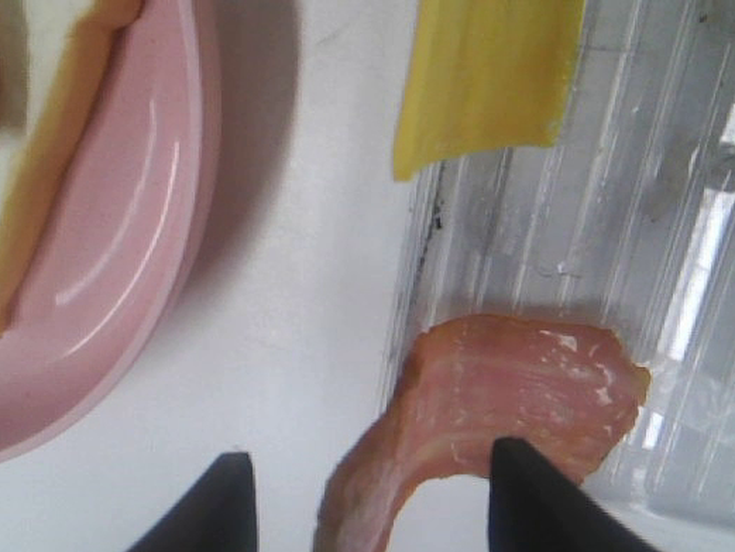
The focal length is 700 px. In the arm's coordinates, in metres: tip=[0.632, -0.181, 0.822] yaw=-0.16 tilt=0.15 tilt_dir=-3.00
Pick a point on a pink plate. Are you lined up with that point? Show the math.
Pink plate: pixel (122, 283)
Where the gripper would land: (360, 496)
Gap right in the picture ≈ -0.073 m
Gap up in the picture ≈ 0.006 m
Picture right, in the arm's axes = (cos(yaw), sin(yaw)) = (cos(-0.16), sin(-0.16)) = (0.987, -0.159)
Picture up, in the arm's axes = (-sin(yaw), cos(yaw)) = (0.159, 0.987)
Move = gap right × picture right + gap up × picture up = -0.073 × (0.987, -0.159) + 0.006 × (0.159, 0.987) = (-0.071, 0.018) m
Target = tip + move = (0.632, -0.181) + (-0.071, 0.018) = (0.561, -0.163) m
Length of the move = √((-0.071)² + 0.018²) = 0.073 m
Lined up (within 0.02 m)? 0.073 ≥ 0.02, so no
